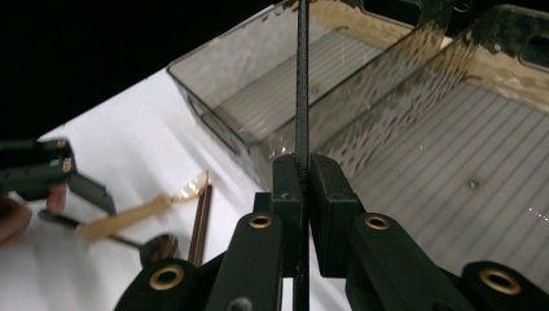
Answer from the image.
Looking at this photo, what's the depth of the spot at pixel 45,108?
17.5 in.
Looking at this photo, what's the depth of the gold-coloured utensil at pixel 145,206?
10.3 in.
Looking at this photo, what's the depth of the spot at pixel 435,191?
9.2 in.
